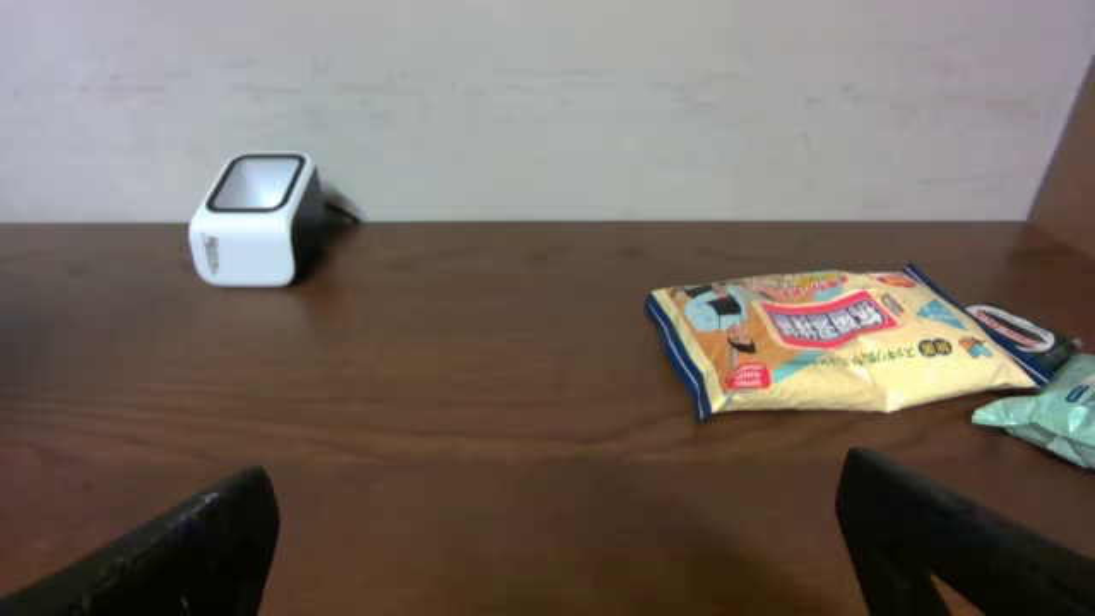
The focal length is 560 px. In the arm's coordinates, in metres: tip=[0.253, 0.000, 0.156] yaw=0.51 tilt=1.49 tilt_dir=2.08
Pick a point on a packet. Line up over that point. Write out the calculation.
Packet: pixel (839, 336)
Where the gripper would land: below the picture
Error right in the picture ≈ 0.195 m
Error up in the picture ≈ 0.247 m
Picture right, in the arm's axes = (cos(yaw), sin(yaw)) = (cos(0.51), sin(0.51)) = (0.873, 0.488)
Picture up, in the arm's axes = (-sin(yaw), cos(yaw)) = (-0.488, 0.873)
Move = error right · picture right + error up · picture up = 0.195 · (0.873, 0.488) + 0.247 · (-0.488, 0.873) = (0.050, 0.311) m
Target = tip + move = (0.253, 0.000) + (0.050, 0.311) = (0.303, 0.311) m
Length of the move = √(0.050² + 0.311²) = 0.315 m
Lined up before moving (within 0.02 m)? 0.315 ≥ 0.02, so no
